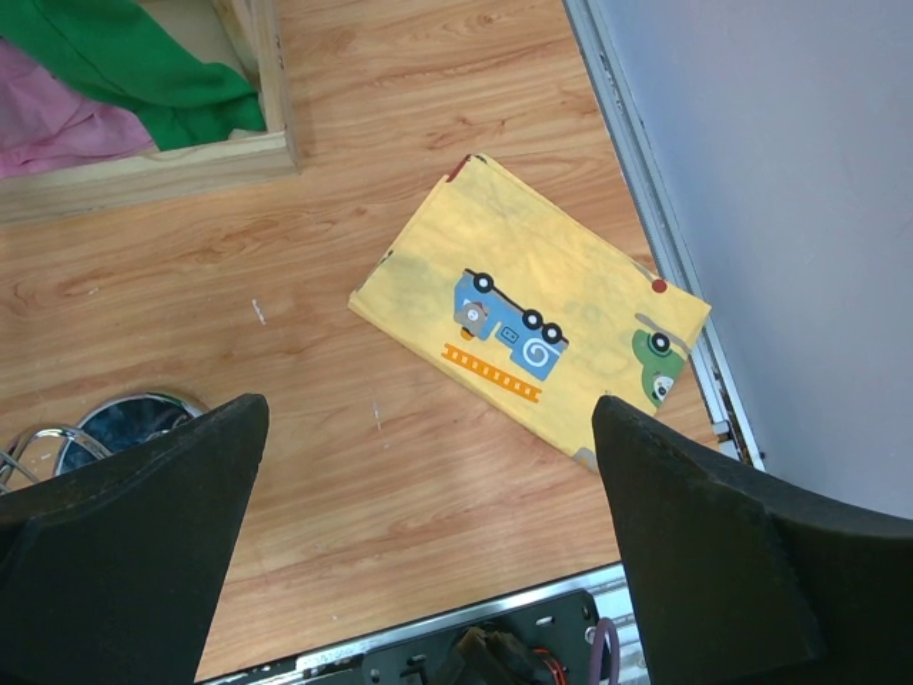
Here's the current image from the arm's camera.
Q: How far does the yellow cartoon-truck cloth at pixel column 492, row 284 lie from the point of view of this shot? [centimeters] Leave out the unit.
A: 50.9
